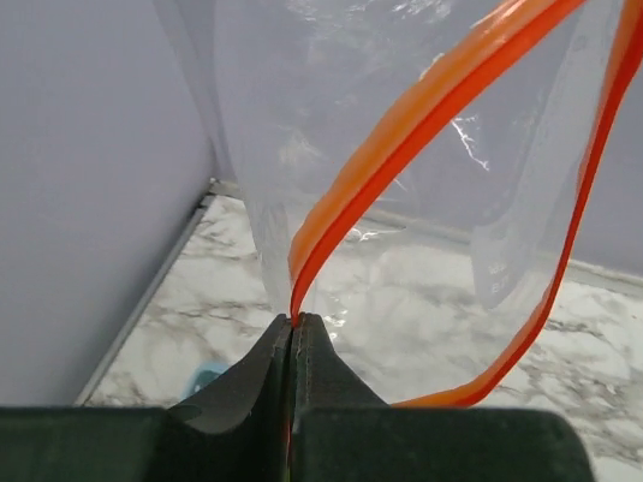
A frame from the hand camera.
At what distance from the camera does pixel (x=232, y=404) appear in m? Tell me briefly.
In camera coordinates, pixel (x=232, y=404) has a depth of 0.077 metres.
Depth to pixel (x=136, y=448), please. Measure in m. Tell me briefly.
Along the camera's viewing axis, pixel (x=136, y=448) is 0.031 metres out.
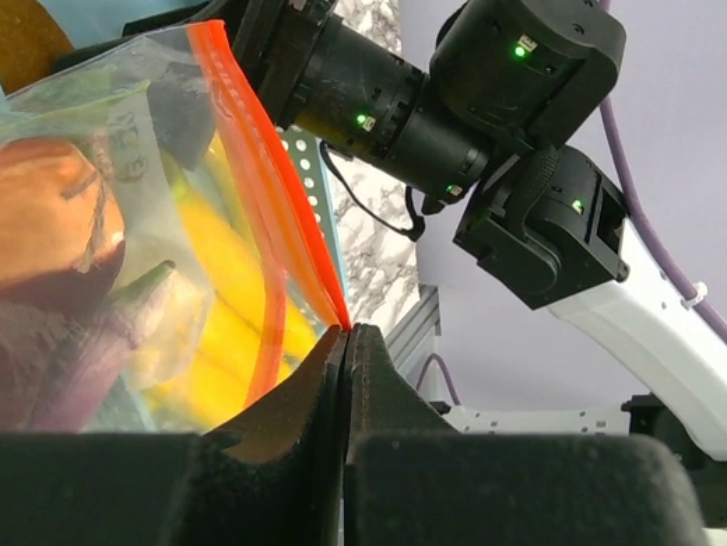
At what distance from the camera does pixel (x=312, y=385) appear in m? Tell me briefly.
In camera coordinates, pixel (x=312, y=385) has a depth of 0.098 metres.
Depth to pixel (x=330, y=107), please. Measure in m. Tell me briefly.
Along the camera's viewing axis, pixel (x=330, y=107) is 0.266 metres out.
